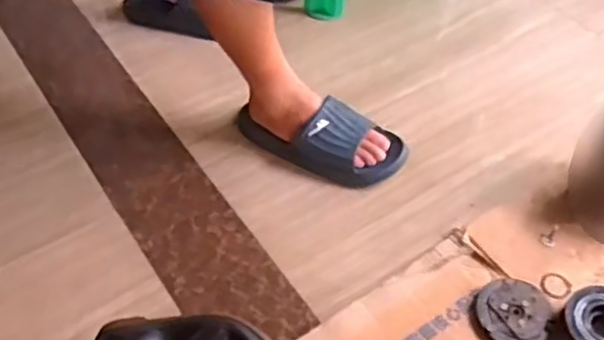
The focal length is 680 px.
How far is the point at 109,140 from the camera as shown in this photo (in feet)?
3.950

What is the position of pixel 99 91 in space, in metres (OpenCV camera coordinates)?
(-0.388, -0.151, 1.296)

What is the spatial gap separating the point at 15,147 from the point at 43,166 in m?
0.071

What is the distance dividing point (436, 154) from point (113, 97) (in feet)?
2.017

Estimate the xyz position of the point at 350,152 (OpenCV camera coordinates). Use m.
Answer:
(0.078, -0.028, 1.074)

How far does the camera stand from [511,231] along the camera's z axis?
3.335 feet

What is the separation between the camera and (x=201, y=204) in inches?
42.32

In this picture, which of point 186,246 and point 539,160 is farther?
point 539,160

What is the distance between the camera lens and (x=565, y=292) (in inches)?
36.98

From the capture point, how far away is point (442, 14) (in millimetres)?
1440

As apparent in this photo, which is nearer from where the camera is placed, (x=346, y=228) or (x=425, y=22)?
(x=346, y=228)

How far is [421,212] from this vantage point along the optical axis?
3.437 ft

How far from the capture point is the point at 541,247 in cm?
99.3

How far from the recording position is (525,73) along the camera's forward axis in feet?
4.213

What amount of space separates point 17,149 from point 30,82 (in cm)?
18.9

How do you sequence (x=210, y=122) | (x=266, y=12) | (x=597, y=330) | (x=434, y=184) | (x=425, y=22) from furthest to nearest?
1. (x=425, y=22)
2. (x=210, y=122)
3. (x=434, y=184)
4. (x=266, y=12)
5. (x=597, y=330)

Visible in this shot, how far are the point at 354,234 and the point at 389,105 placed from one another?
294 millimetres

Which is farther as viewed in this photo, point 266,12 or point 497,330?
point 266,12

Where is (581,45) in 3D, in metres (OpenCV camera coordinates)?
(0.557, -0.249, 1.343)

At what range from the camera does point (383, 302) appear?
939 millimetres

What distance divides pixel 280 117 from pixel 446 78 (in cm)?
35.5

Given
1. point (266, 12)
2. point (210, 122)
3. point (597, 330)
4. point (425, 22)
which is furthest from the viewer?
point (425, 22)

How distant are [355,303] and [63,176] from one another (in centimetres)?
52.2
